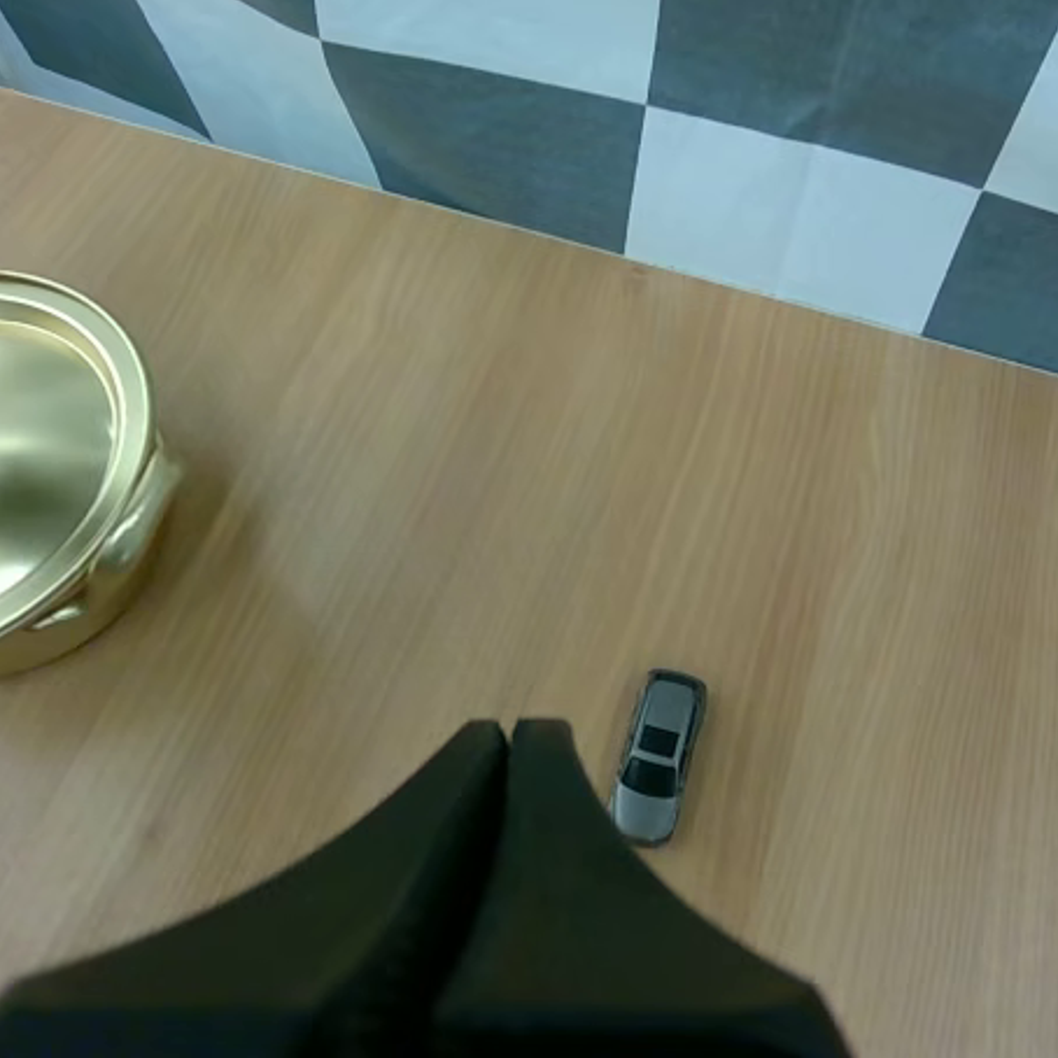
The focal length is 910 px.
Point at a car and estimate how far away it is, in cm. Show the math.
Pixel: (669, 709)
Opposite edges: (625, 749), (688, 765)
Size in the image = √((688 − 625)² + (765 − 749)²) = 65 px
Real size ≈ 2.5 cm
Distance = focal length × real size / size in the image = 910 × 2.5 / 65 = 35.0 cm
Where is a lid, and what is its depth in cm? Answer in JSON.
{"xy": [12, 360], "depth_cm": 36.1}
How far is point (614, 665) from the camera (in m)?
0.377
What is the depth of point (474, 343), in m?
0.445
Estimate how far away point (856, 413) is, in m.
0.434
